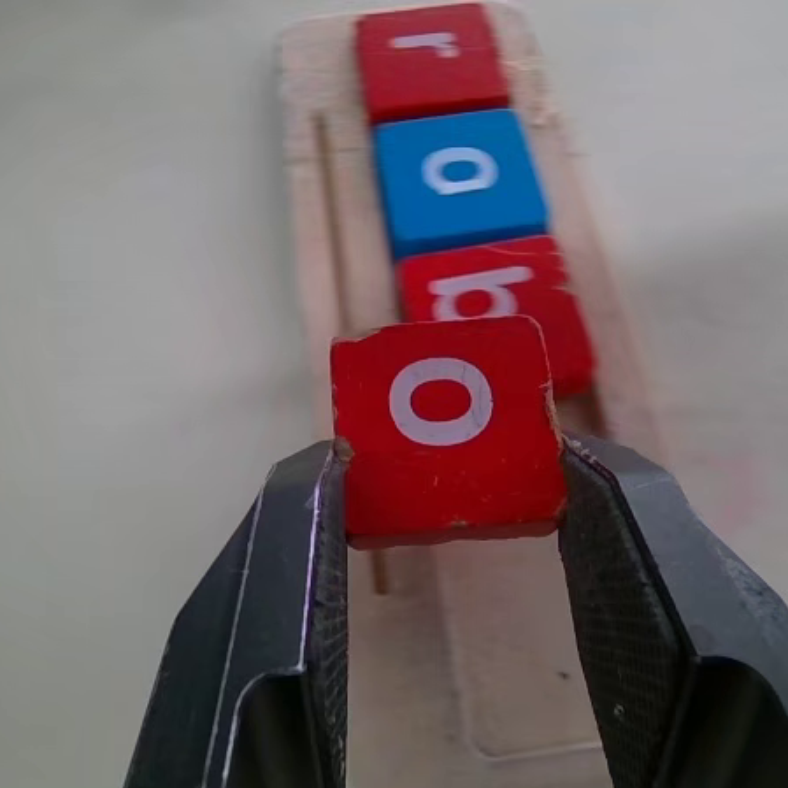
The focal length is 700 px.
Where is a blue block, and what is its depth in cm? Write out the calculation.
Position in the image: (458, 183)
Endpoints: (383, 192), (531, 167)
Size in pixels = sqrt((531 - 383)^2 + (192 - 167)^2) = 150 px
Actual size ≈ 3.1 cm
Depth = focal length * actual size / size in pixels = 700 * 3.1 / 150 = 14.5 cm
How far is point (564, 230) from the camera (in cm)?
14.2
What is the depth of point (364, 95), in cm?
15.3
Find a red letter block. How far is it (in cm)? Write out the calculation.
Position in the image: (448, 429)
Endpoints: (340, 439), (555, 423)
Size in pixels = sqrt((555 - 340)^2 + (439 - 423)^2) = 216 px
Actual size ≈ 3.0 cm
Depth = focal length * actual size / size in pixels = 700 * 3.0 / 216 = 9.7 cm
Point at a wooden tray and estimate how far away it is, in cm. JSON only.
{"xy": [467, 692], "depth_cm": 10.7}
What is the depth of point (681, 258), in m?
0.142
